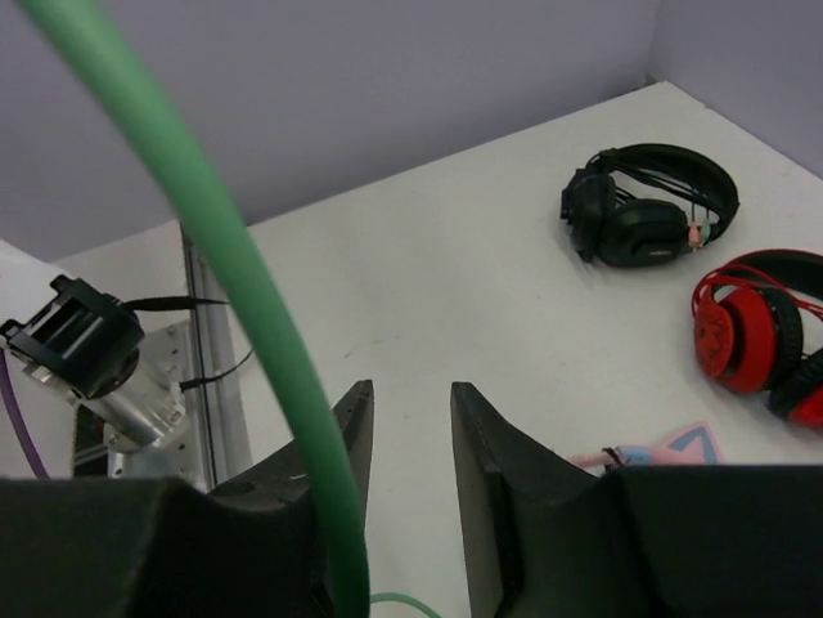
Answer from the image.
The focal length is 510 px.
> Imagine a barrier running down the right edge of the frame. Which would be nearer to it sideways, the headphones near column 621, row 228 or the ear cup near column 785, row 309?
the ear cup
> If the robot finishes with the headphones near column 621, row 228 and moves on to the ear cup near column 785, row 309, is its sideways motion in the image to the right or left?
right
